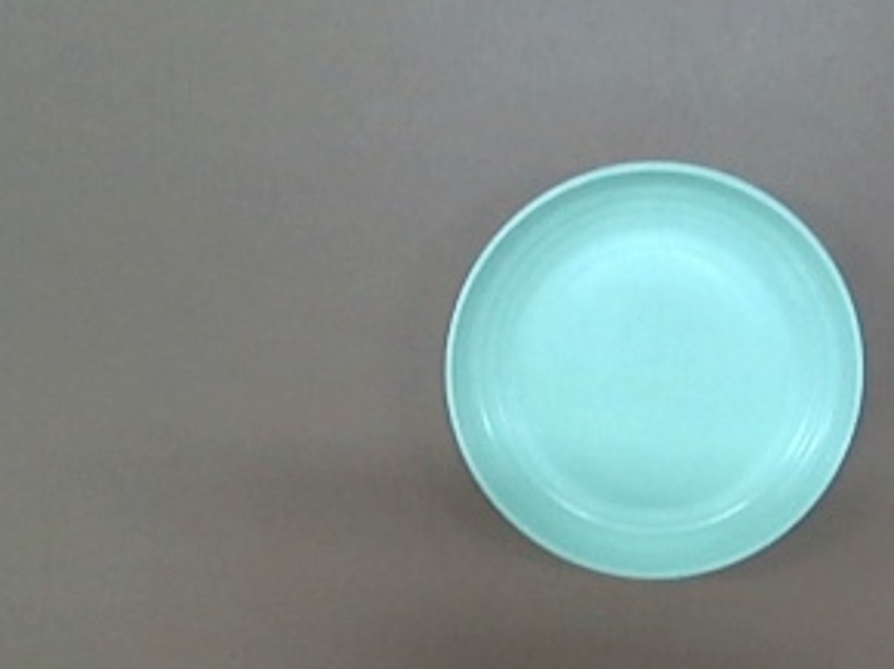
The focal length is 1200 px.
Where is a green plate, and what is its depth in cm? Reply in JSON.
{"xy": [655, 349], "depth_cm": 58.1}
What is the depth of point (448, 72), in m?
0.558
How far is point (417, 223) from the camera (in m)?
0.574
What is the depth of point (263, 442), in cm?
60.1
